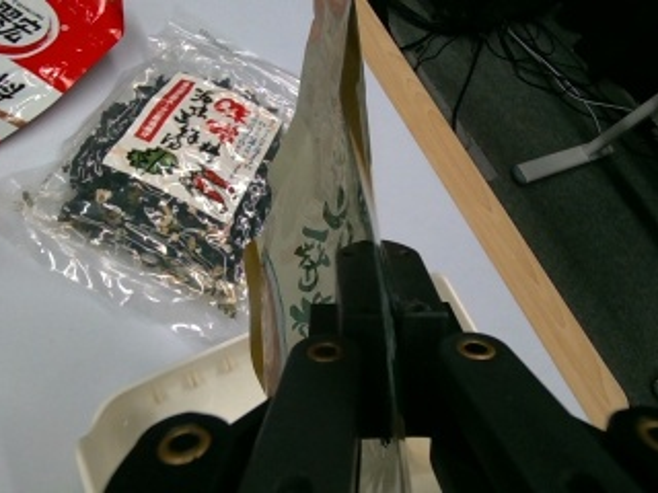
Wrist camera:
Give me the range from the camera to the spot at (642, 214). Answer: approx. 1611 millimeters
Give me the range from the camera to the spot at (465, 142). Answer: approx. 1474 millimeters
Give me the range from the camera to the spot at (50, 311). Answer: approx. 304 millimeters
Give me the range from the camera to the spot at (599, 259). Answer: approx. 1455 millimeters
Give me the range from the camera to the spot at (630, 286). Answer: approx. 1452 millimeters
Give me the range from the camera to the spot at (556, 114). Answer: approx. 1685 millimeters
